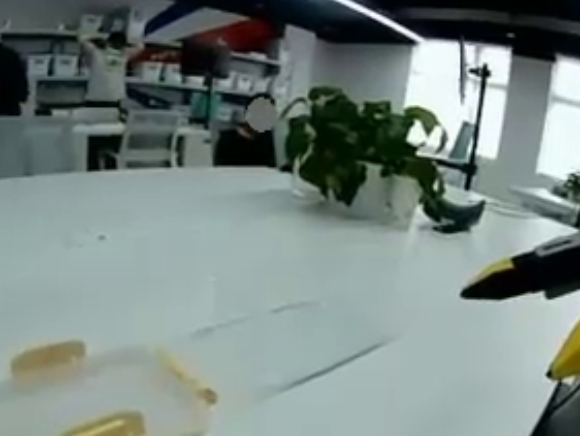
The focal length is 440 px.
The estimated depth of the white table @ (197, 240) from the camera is 0.67 m.
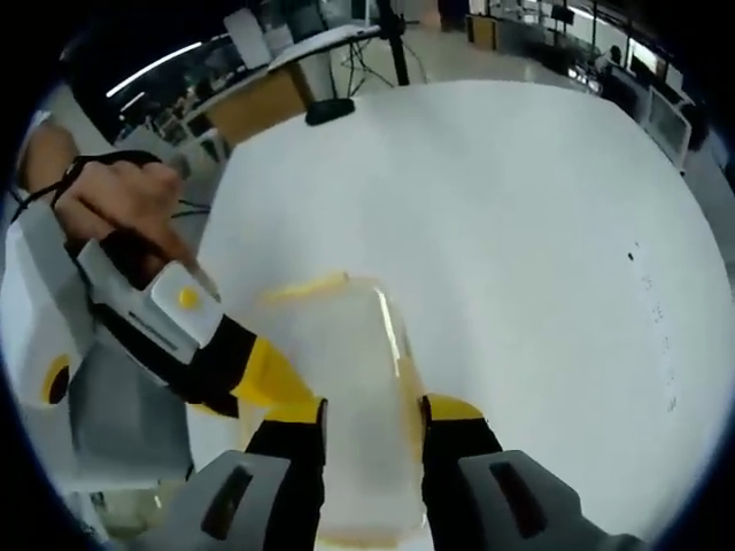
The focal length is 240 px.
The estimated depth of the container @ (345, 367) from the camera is 0.20 m.
